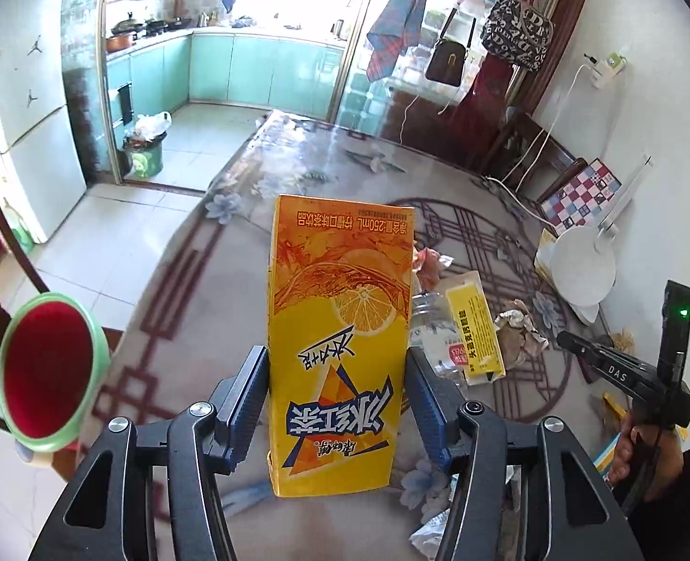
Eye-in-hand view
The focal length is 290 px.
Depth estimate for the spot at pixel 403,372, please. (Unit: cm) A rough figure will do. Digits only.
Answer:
11
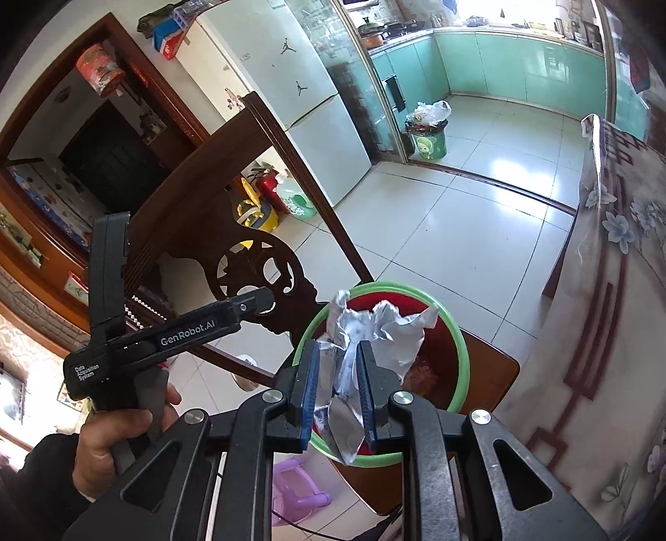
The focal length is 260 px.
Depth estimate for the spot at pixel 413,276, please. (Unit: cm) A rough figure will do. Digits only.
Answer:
112
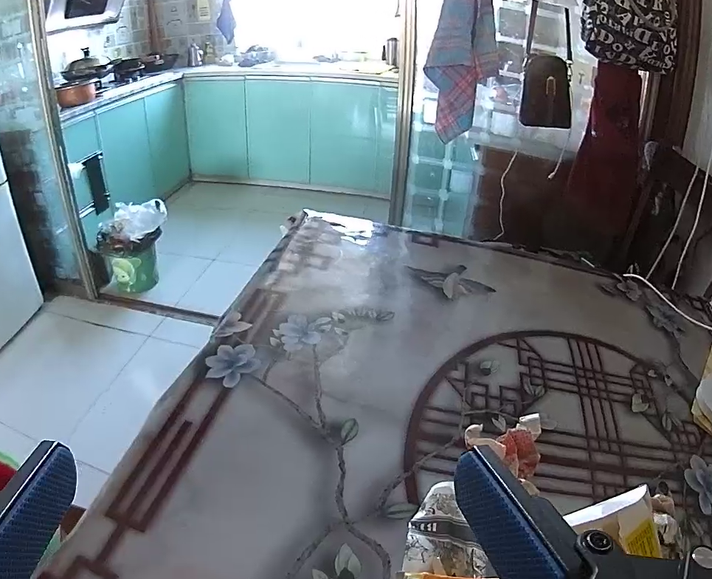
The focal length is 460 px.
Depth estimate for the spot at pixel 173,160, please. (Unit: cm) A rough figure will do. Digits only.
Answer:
264
